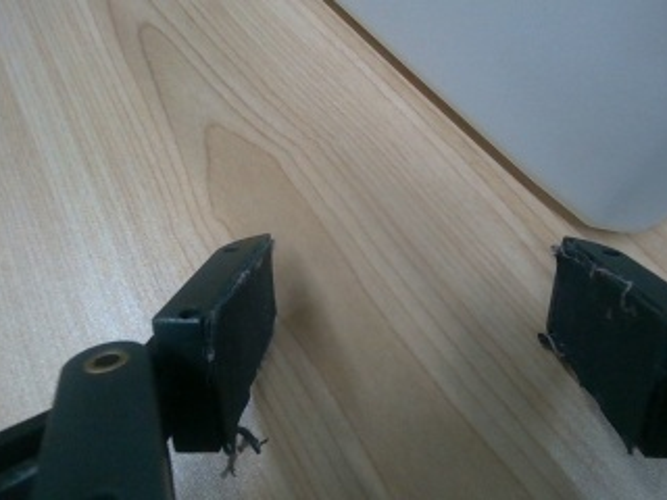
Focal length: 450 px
- I'd like the distance from the camera to the surface at (42, 359). I need it in inches. Answer in a sentence.
- From where the picture was taken, the surface at (42, 359) is about 4.2 in away.
- What depth would a depth sensor at the camera report for the surface at (453, 86) (inches)? Answer in a sentence.
- The distance from the camera to the surface at (453, 86) is 4.9 in.
- Quick one: how much further out is the surface at (44, 32) than the surface at (593, 480) (inches)? Answer in a sentence.
- The depth gap between the surface at (593, 480) and the farther surface at (44, 32) is 3.2 in.
- Camera distance of the surface at (517, 453) (inches)? Answer in a sentence.
- The estimated depth of the surface at (517, 453) from the camera is 3.5 in.
- I'm wondering how far the surface at (44, 32) is from the surface at (269, 476). I need it in inches. Answer in a sentence.
- From the surface at (269, 476) to the surface at (44, 32) it is 6.6 in.
